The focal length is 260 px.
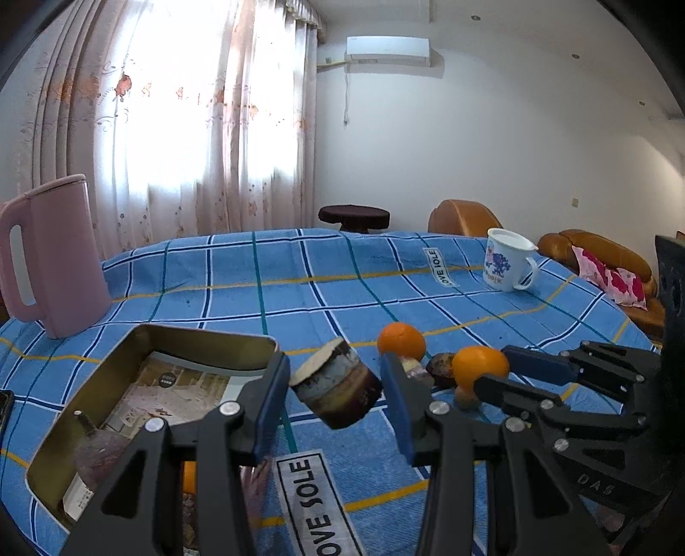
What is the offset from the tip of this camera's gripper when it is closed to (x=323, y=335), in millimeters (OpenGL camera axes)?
(-12, -12, -148)

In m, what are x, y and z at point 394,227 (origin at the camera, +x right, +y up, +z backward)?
(0.583, 0.639, -2.466)

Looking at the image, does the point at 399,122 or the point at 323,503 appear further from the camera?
the point at 399,122

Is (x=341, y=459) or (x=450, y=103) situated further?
(x=450, y=103)

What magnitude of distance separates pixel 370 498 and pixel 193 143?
144.1 cm

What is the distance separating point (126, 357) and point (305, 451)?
0.177 metres

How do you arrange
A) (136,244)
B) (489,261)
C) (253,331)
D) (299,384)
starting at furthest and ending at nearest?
(136,244) → (489,261) → (253,331) → (299,384)

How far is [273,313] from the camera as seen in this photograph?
314mm

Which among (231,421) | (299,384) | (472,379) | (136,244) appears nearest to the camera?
(231,421)

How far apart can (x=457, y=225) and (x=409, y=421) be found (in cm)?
148.0

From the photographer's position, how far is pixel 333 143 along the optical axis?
2.279 m

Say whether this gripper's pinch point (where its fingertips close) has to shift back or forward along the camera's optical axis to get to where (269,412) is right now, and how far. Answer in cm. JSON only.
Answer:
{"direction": "back", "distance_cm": 5.0}

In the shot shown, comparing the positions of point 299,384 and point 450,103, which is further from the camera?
point 450,103

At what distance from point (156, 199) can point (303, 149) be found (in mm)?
1540

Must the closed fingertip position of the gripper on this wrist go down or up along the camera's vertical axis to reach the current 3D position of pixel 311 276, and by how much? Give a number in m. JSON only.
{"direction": "up", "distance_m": 0.059}

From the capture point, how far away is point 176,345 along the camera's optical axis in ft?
0.683

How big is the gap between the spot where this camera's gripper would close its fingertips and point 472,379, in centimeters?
8.5

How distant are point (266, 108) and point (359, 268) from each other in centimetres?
173.4

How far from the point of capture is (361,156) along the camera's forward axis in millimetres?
2279

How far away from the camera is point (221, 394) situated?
0.193 metres

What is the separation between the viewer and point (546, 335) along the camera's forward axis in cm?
27.9

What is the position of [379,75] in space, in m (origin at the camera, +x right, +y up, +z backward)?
(0.432, 2.107, -1.860)

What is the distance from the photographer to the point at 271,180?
1780 millimetres

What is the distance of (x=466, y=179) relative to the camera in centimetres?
210.0

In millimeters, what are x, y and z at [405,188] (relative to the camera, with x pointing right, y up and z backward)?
(676, 997, -2301)

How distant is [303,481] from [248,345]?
0.114 metres

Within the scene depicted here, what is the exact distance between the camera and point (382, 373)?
11.0 centimetres
